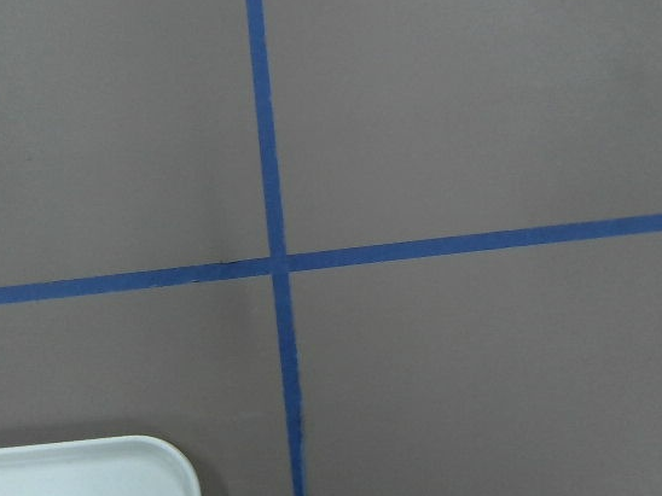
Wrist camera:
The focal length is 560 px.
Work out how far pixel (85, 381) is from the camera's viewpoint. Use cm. Roughly 31.4 cm from the viewpoint.
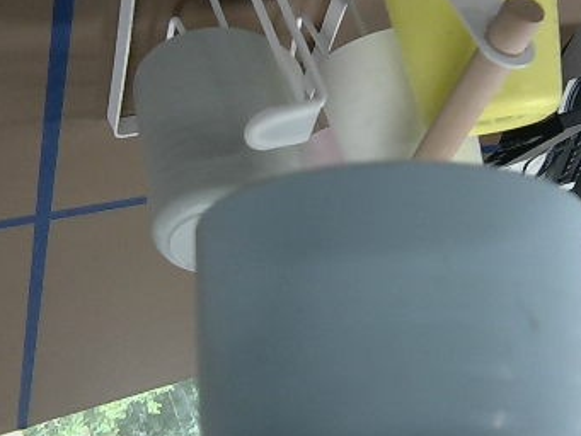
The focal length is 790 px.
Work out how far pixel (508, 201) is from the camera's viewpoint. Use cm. Roughly 11.5 cm from the viewpoint.
